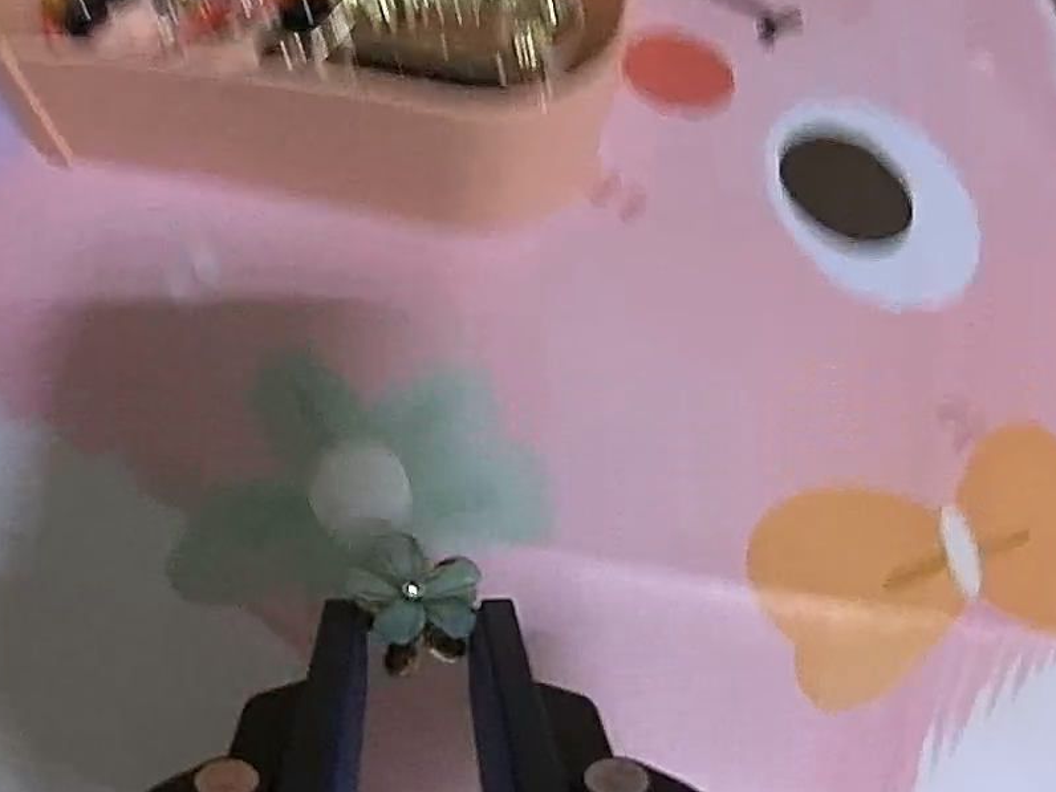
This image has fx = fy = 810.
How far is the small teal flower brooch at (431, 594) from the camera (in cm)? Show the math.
True size ~ 1.7 cm
Endpoints: (368, 611), (477, 583)
Size in pixels = sqrt((477 - 368)**2 + (611 - 583)**2) = 113 px
Depth = focal length * true size / size in pixels = 810 * 1.7 / 113 = 12.2 cm
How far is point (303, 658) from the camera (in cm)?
15.9
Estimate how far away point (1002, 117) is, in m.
0.201
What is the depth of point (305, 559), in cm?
16.6
